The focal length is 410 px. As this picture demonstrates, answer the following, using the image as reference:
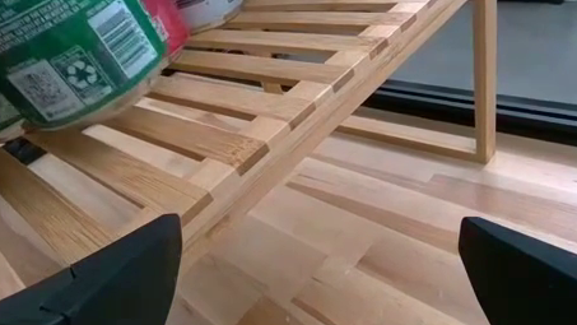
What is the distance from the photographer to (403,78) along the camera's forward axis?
2169 millimetres

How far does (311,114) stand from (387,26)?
0.226 ft

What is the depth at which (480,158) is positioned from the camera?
34.1cm

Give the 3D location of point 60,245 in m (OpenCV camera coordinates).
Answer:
(-0.072, 0.026, 0.130)

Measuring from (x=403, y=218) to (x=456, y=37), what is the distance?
92.53 inches

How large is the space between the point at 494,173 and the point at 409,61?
2100mm

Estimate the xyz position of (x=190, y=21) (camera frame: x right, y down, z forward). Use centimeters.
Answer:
(-6.2, -8.9, 25.9)

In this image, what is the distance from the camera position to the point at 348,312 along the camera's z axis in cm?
27.2

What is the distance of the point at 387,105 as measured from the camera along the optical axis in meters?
0.443

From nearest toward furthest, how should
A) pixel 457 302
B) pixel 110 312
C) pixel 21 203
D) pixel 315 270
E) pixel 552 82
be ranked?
1. pixel 110 312
2. pixel 21 203
3. pixel 457 302
4. pixel 315 270
5. pixel 552 82

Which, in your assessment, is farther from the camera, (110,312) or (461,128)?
(461,128)

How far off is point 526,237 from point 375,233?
0.761 ft

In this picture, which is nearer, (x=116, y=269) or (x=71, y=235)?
(x=116, y=269)

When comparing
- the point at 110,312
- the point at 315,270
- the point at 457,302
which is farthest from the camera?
the point at 315,270

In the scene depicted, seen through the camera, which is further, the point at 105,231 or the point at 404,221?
the point at 404,221

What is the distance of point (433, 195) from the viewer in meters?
0.331

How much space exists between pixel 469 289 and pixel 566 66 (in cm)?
202.5

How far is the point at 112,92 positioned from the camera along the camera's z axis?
0.524 ft

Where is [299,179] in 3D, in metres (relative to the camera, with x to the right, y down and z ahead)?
(0.011, 0.016, 0.397)

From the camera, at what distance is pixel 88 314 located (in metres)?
0.065

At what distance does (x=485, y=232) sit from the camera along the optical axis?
0.310 ft

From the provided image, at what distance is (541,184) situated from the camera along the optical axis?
0.307 metres

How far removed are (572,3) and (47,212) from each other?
2.859 m
